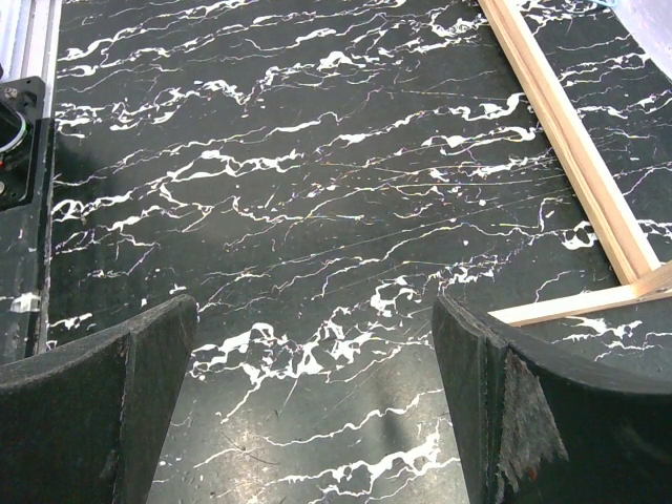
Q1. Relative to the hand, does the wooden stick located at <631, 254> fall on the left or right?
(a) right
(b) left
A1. (a)

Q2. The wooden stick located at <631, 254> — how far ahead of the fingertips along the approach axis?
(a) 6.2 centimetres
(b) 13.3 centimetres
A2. (b)

